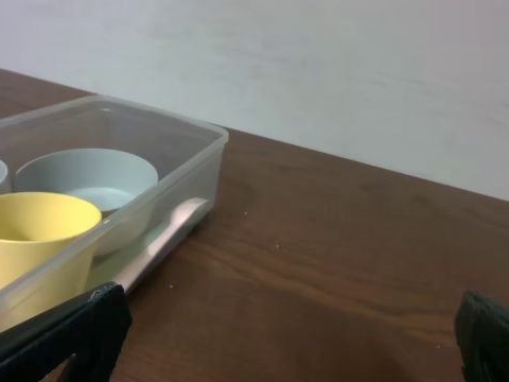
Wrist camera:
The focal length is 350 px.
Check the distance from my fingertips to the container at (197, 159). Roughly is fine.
23 cm
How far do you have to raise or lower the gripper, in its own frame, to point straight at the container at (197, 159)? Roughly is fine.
down 3 cm
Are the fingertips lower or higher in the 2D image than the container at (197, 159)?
lower
